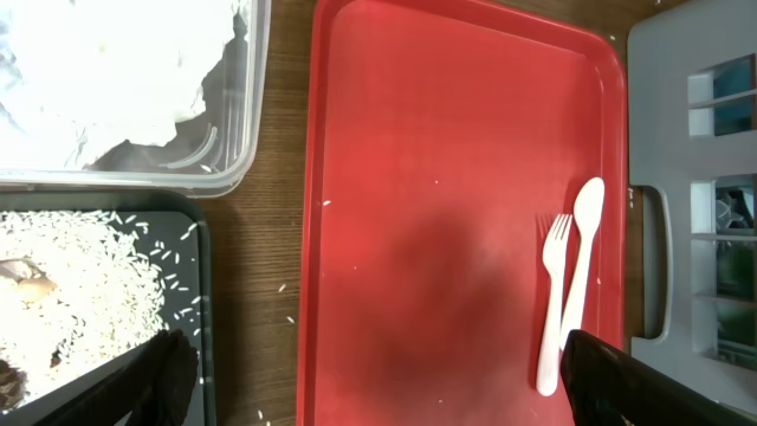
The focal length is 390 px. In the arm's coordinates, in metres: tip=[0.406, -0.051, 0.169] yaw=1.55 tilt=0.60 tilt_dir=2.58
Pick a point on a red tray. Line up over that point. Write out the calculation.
Red tray: at (466, 126)
Where the gripper would land: (290, 274)
Offset right in the image ≈ 0.140 m
Offset up in the image ≈ 0.118 m
Image right, in the arm's axes = (cos(yaw), sin(yaw)) = (cos(1.55), sin(1.55)) = (0.021, 1.000)
Image up, in the arm's axes = (-sin(yaw), cos(yaw)) = (-1.000, 0.021)
Move = offset right · image right + offset up · image up = 0.140 · (0.021, 1.000) + 0.118 · (-1.000, 0.021) = (-0.115, 0.142) m
New position = tip + move = (0.406, -0.051) + (-0.115, 0.142) = (0.291, 0.091) m
Length of the move = √((-0.115)² + 0.142²) = 0.183 m
Already lined up (within 0.02 m)? 0.183 ≥ 0.02, so no
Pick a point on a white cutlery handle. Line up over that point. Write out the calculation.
White cutlery handle: at (548, 370)
Where the gripper would land: (290, 274)
Offset right in the image ≈ 0.220 m
Offset up in the image ≈ -0.087 m
Image right, in the arm's axes = (cos(yaw), sin(yaw)) = (cos(1.55), sin(1.55)) = (0.021, 1.000)
Image up, in the arm's axes = (-sin(yaw), cos(yaw)) = (-1.000, 0.021)
Move = offset right · image right + offset up · image up = 0.220 · (0.021, 1.000) + (-0.087) · (-1.000, 0.021) = (0.092, 0.218) m
New position = tip + move = (0.406, -0.051) + (0.092, 0.218) = (0.498, 0.167) m
Length of the move = √(0.092² + 0.218²) = 0.237 m
Already lined up (within 0.02 m)? 0.237 ≥ 0.02, so no
